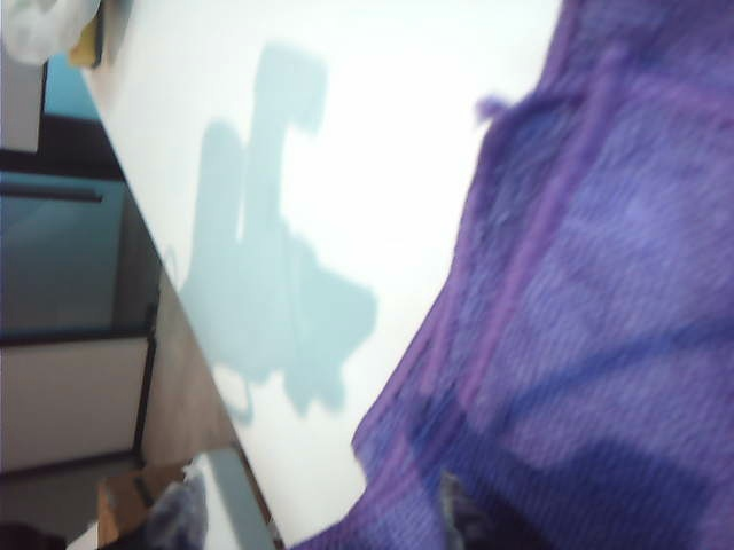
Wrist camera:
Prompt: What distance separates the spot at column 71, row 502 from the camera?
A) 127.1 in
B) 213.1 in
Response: A

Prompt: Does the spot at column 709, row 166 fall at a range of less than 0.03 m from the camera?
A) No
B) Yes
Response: A

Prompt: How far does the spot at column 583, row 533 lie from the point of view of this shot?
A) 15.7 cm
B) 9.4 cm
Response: B

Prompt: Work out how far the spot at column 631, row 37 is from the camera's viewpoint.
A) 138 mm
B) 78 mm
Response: B

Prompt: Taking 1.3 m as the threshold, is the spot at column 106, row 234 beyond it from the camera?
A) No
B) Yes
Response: B

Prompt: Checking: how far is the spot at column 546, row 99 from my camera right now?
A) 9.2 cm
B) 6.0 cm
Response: A

